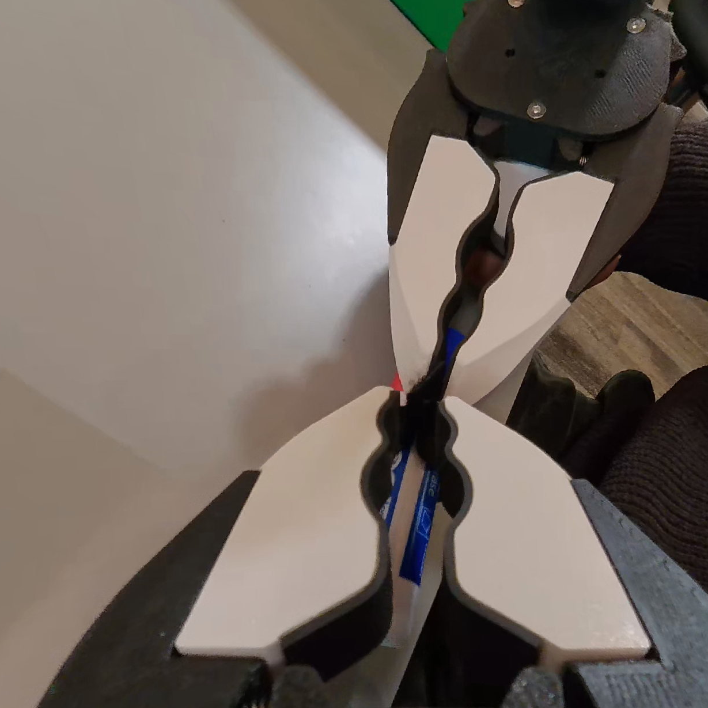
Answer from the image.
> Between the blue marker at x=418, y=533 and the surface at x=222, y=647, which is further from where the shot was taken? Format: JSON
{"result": "blue marker at x=418, y=533"}
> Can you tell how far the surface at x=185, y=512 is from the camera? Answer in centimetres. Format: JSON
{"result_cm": 15.0}
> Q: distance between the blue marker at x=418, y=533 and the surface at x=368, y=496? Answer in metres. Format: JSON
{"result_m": 0.051}
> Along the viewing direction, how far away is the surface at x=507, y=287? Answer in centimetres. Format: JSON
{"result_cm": 14.7}
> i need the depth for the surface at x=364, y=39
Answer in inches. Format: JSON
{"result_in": 13.3}
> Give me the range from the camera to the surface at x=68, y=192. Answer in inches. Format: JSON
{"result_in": 7.7}
